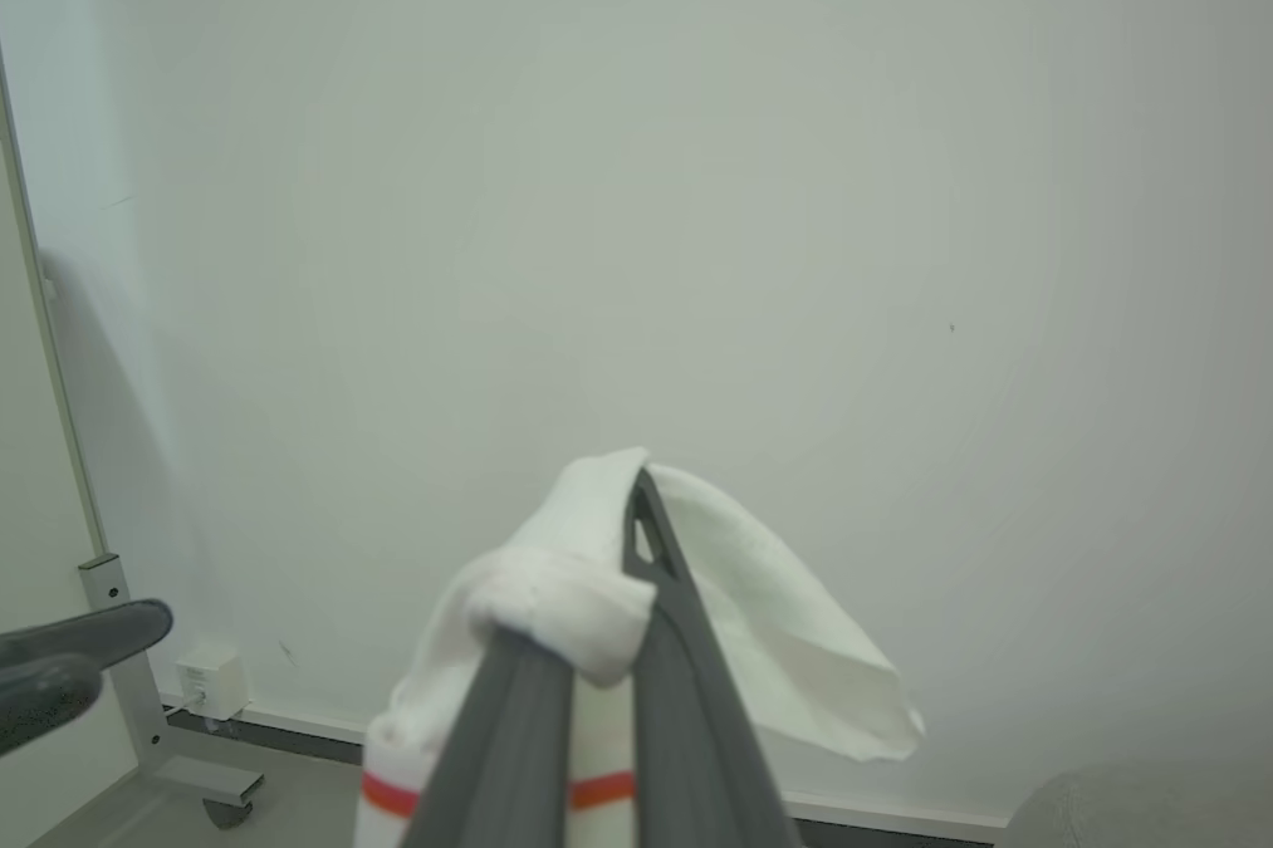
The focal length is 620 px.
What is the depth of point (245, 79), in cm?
69.9
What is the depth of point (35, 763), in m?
0.701
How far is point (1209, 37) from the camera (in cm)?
43.8
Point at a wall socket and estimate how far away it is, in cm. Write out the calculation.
Position in the image: (209, 680)
Edges: (206, 644), (220, 722)
Size in the image = √((220 - 206)² + (722 - 644)²) = 79 px
True size ≈ 12.1 cm
Depth = focal length × true size / size in the image = 620 × 12.1 / 79 = 95.0 cm
